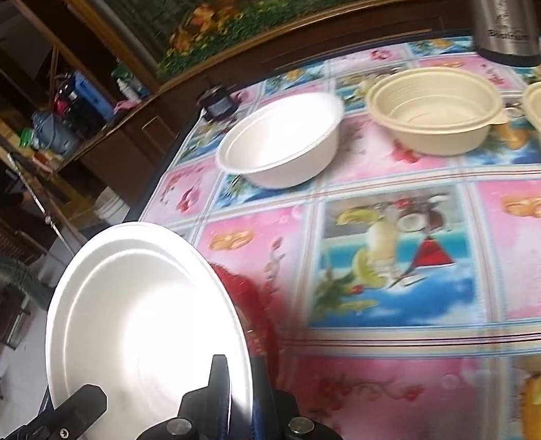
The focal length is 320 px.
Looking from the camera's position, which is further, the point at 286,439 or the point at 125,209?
the point at 125,209

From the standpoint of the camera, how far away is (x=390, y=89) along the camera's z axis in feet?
1.07

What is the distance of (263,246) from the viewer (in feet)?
0.98

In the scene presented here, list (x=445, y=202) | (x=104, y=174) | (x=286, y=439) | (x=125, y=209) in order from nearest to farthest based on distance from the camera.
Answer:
(x=286, y=439) → (x=445, y=202) → (x=104, y=174) → (x=125, y=209)

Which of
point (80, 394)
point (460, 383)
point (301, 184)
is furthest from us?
point (301, 184)

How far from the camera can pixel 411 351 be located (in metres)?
0.17

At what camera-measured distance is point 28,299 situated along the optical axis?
2508 millimetres

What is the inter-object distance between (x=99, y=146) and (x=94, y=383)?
1.62 metres

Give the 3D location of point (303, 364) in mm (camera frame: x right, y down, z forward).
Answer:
(25, 98, 202)

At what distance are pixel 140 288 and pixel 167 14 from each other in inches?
57.75

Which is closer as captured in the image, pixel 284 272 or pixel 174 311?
pixel 174 311

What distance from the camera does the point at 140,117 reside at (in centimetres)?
141.4

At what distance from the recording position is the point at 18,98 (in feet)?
5.17

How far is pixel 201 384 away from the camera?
0.448 feet

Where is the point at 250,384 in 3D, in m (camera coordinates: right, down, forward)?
(-0.006, 0.051, 0.089)

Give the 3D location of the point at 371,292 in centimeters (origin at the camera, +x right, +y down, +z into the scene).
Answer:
(7.4, 5.0, 21.8)

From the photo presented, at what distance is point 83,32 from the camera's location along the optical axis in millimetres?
1240

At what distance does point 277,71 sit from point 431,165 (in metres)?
0.46

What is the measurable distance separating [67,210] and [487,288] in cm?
251.2

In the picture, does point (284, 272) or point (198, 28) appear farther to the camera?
point (198, 28)

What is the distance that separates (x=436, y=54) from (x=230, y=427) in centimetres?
56.9

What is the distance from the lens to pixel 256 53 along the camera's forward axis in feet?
3.92

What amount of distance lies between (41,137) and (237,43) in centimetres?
120.4
